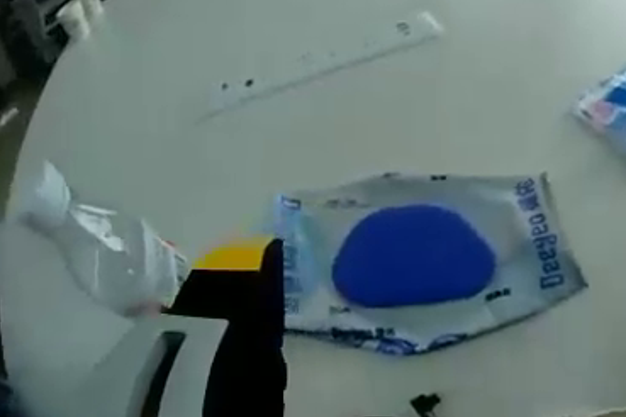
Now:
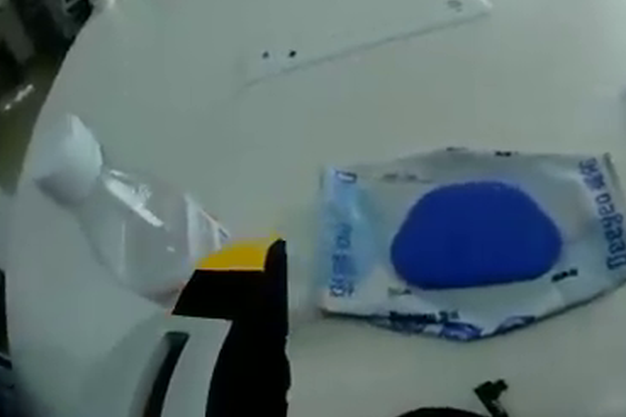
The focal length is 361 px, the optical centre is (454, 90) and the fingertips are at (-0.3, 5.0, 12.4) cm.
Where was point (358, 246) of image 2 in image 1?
[302, 267]
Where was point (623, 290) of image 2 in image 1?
[558, 309]
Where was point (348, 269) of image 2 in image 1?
[293, 288]
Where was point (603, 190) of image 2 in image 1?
[536, 211]
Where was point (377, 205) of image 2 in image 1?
[320, 229]
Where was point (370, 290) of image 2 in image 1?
[313, 308]
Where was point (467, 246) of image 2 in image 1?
[404, 267]
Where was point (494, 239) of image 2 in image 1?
[428, 261]
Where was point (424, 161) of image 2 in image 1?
[364, 187]
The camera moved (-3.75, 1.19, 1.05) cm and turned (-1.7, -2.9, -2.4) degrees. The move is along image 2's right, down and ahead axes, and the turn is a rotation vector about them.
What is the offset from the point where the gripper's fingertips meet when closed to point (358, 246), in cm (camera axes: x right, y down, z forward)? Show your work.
Same point in image 1: (302, 267)
Lens distortion: too large to triangulate
Depth ~ 21.3 cm
Right of the camera ~ -6.2 cm
Down from the camera ~ 10.2 cm
Offset = (right, down, depth) - fingertips = (-6.2, 10.2, 21.3) - (-0.3, 5.0, 12.4) = (-5.9, 5.2, 8.9) cm
Between the fingers? no
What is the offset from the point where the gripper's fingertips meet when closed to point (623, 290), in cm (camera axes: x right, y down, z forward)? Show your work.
Same point in image 1: (558, 309)
Lens distortion: too large to triangulate
Depth ~ 20.0 cm
Right of the camera ~ 11.6 cm
Down from the camera ~ 13.7 cm
Offset = (right, down, depth) - fingertips = (11.6, 13.7, 20.0) - (-0.3, 5.0, 12.4) = (11.9, 8.7, 7.6) cm
Between the fingers? no
